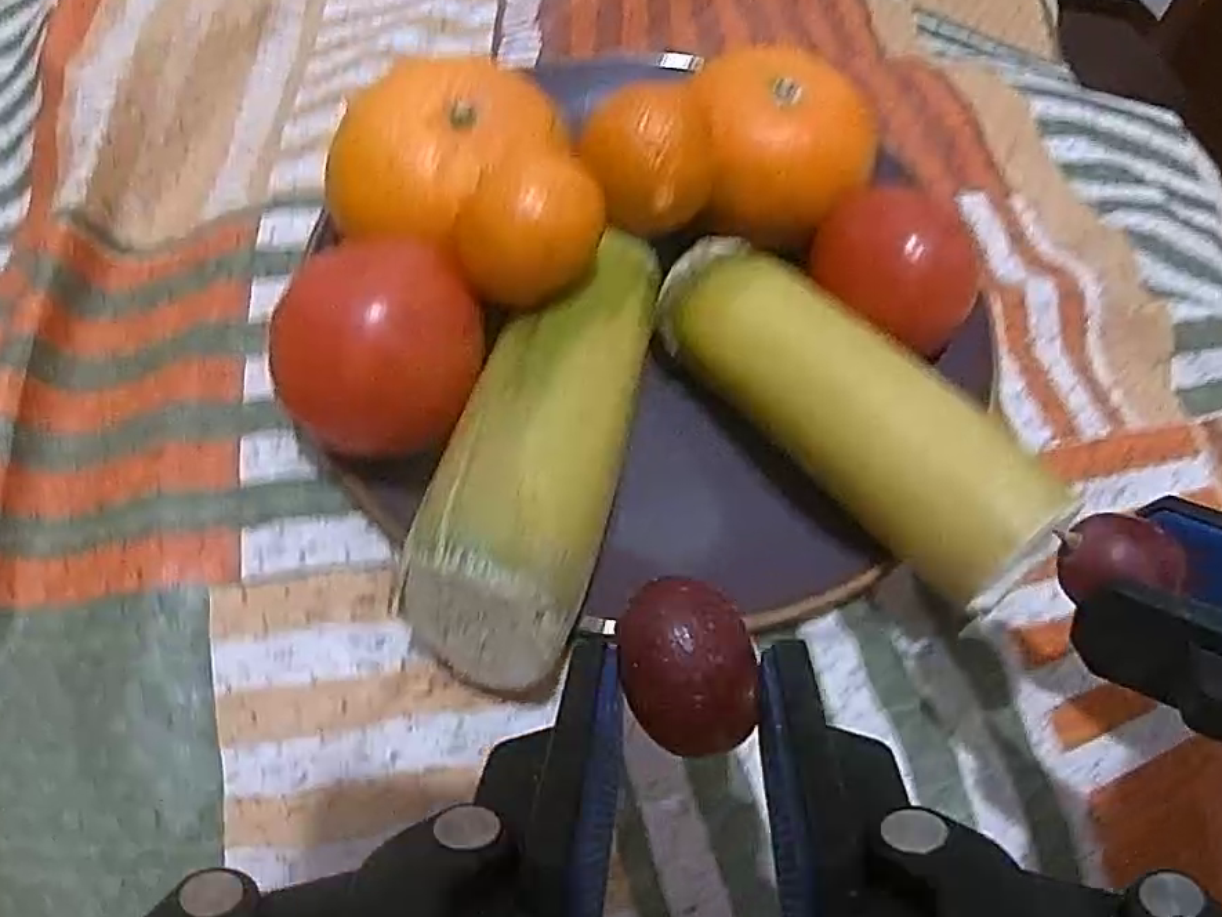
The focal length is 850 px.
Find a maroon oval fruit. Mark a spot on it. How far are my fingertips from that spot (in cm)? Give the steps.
Where the fingertips would meet: pixel (696, 673), depth ≈ 13.1 cm
Maroon oval fruit: pixel (689, 685), depth ≈ 11.1 cm
Forward = object depth − fingertip depth = 11.1 − 13.1 = -2.0 cm
Right of the fingertips ≈ -0.1 cm
Down from the fingertips ≈ -0.4 cm
Total distance = √(forward² + right² + down²) = √((-2.0)² + (-0.1)² + (-0.4)²) = 2.0 cm
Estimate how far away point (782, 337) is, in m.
0.196
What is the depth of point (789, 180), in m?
0.221
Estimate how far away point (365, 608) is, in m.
0.178
